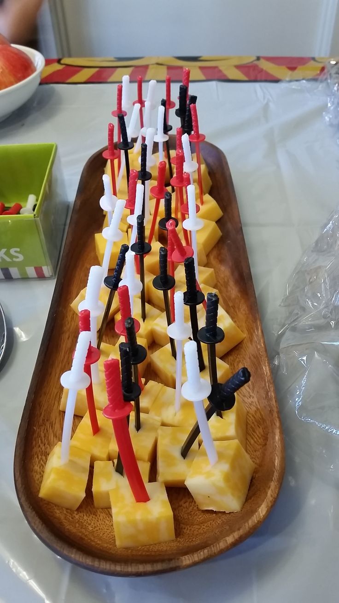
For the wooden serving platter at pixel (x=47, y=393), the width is 17.2 cm.
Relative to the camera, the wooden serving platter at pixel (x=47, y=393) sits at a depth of 47.6 cm.
